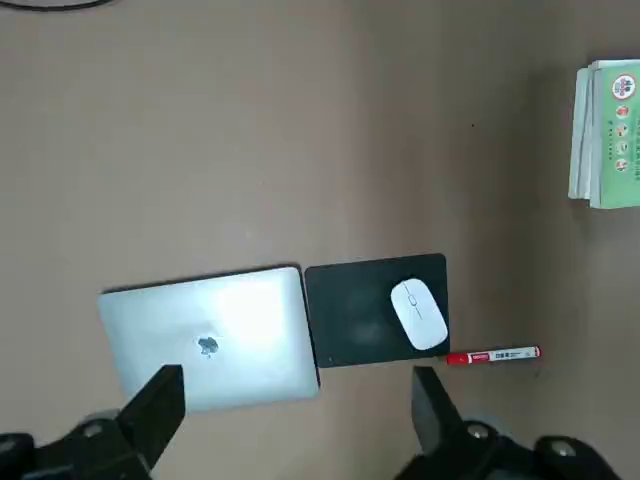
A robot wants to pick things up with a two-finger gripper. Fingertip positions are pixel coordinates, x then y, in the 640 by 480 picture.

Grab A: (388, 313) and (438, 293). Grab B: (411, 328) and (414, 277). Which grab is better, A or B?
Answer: A

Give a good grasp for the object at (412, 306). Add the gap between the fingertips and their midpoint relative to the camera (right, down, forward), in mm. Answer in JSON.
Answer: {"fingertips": [[393, 322], [441, 300]], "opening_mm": 77, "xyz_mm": [142, 99, 577]}

